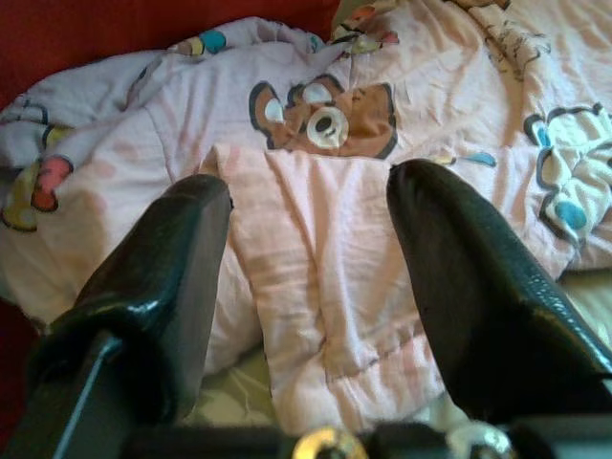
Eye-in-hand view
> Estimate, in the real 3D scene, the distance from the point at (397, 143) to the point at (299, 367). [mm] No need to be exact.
290 millimetres
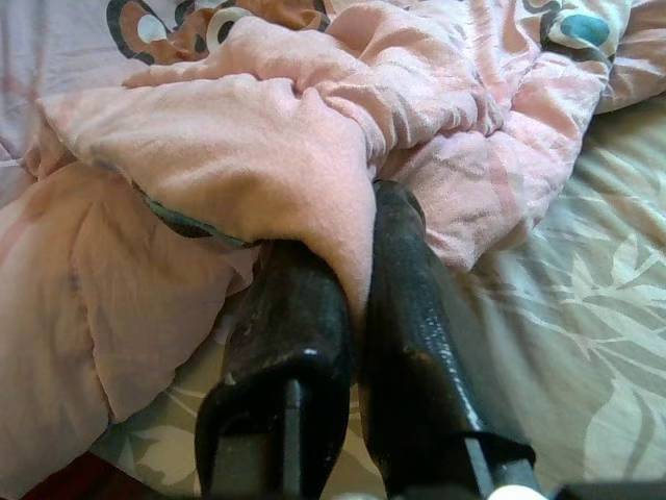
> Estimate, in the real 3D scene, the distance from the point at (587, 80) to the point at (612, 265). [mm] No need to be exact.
112 millimetres
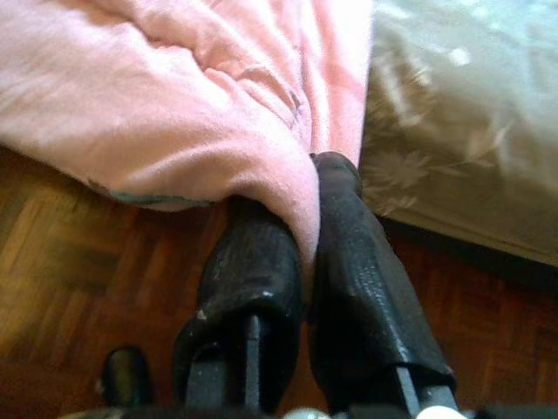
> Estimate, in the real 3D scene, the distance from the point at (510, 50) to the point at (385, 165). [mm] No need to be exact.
210 millimetres
